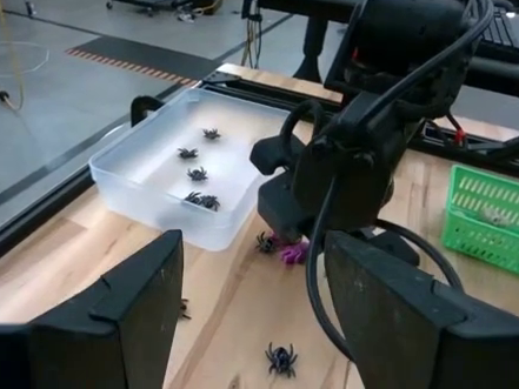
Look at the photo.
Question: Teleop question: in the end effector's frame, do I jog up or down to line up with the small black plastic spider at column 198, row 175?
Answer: down

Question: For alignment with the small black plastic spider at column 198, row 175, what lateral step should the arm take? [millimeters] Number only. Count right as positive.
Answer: -43

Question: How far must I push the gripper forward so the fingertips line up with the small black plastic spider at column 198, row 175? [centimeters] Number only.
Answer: 39.7

